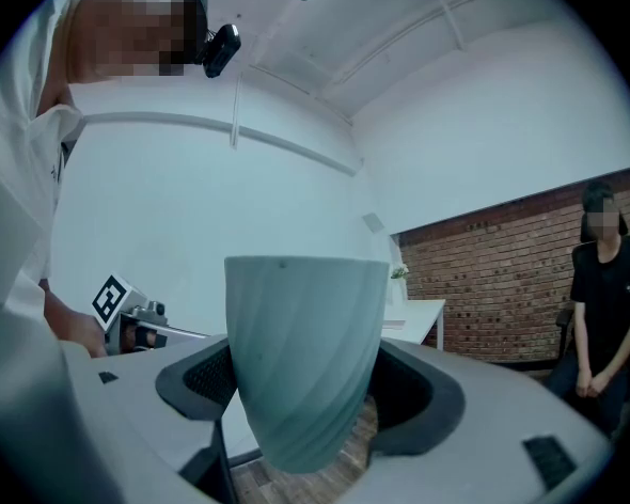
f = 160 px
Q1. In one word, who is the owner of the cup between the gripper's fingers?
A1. Unknown

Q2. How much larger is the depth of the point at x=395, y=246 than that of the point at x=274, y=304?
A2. 59.3 inches

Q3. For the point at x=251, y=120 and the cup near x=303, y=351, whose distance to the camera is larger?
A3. the point at x=251, y=120

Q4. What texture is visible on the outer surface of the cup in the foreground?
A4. The outer surface of the cup has slanting ridges that swirl around it.

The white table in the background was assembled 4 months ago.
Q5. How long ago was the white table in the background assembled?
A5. 4 months ago

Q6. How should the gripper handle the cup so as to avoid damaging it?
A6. The gripper should hold the cup by its sides with gentle, even pressure and keep it upright.

